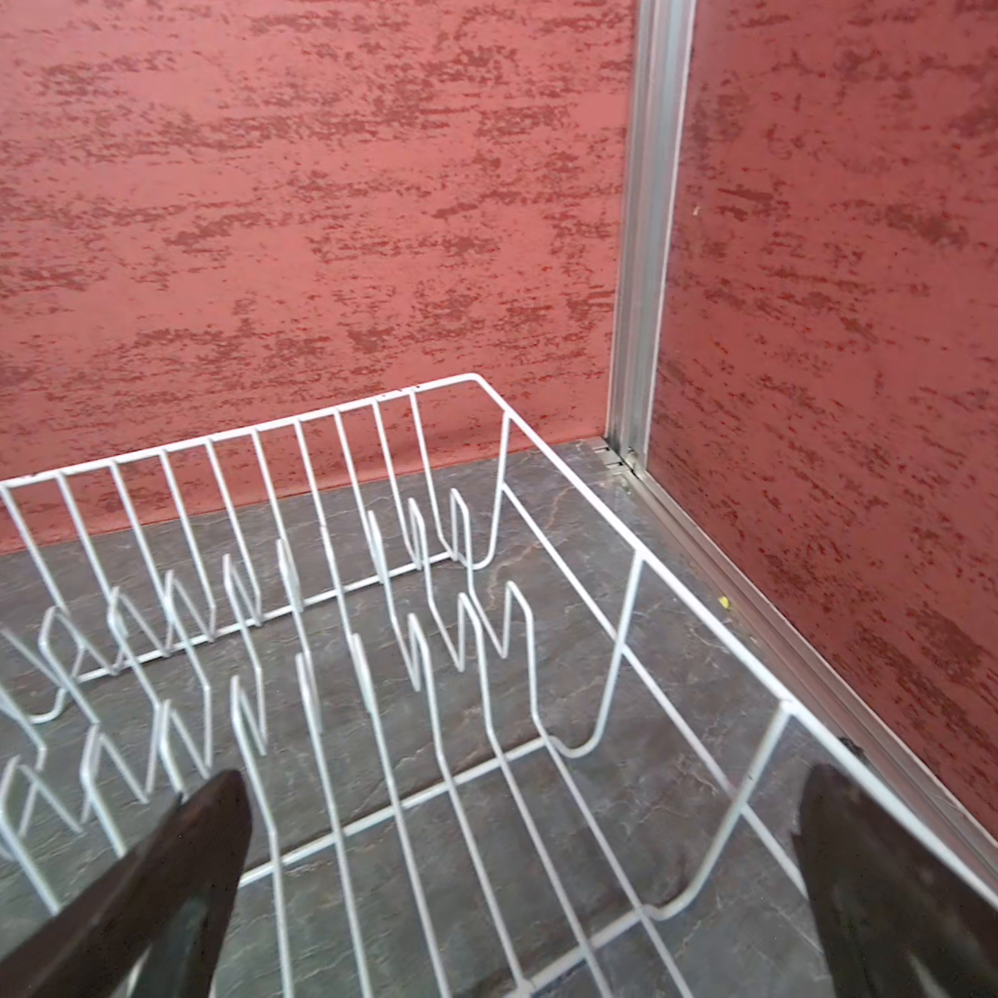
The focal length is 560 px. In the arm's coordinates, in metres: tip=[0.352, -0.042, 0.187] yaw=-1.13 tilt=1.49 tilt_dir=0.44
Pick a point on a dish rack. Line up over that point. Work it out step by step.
Dish rack: at (188, 663)
Where the gripper would land: below the picture
Error right in the picture ≈ -0.206 m
Error up in the picture ≈ 0.191 m
Picture right, in the arm's axes = (cos(yaw), sin(yaw)) = (cos(-1.13), sin(-1.13)) = (0.427, -0.904)
Picture up, in the arm's axes = (-sin(yaw), cos(yaw)) = (0.904, 0.427)
Move = error right * picture right + error up * picture up = -0.206 * (0.427, -0.904) + 0.191 * (0.904, 0.427) = (0.085, 0.268) m
New position = tip + move = (0.352, -0.042) + (0.085, 0.268) = (0.437, 0.226) m
Distance to move = sqrt(0.085^2 + 0.268^2) = 0.281 m
Lined up already (within 0.02 m)? 0.281 >= 0.02, so no
